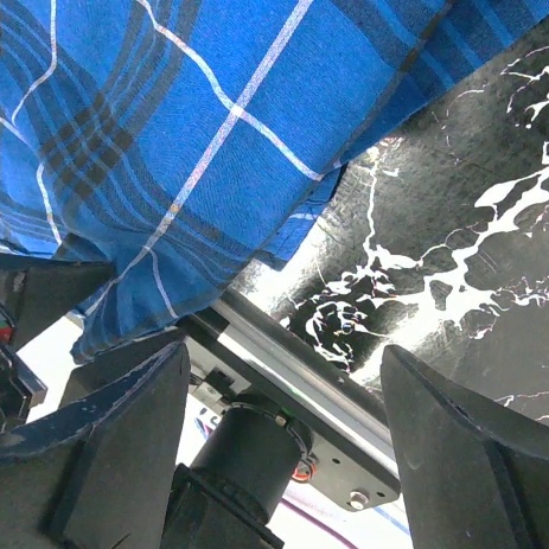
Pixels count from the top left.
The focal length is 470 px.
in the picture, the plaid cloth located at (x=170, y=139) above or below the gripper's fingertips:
above
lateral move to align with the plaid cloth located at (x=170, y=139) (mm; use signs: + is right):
-44
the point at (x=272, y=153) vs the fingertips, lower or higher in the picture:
higher
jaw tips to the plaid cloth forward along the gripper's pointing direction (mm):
79
